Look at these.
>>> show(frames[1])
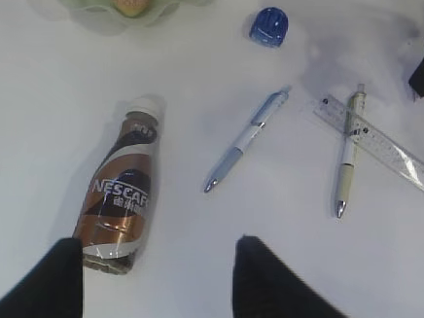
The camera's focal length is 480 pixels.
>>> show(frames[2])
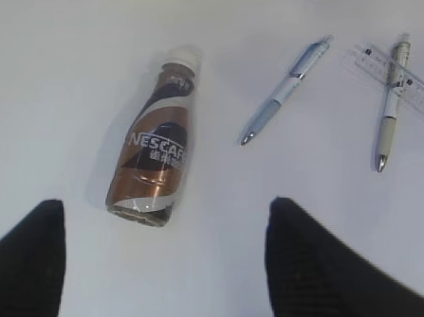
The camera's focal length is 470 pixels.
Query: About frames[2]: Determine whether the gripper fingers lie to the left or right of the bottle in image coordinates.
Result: Right
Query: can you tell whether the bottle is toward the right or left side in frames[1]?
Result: Left
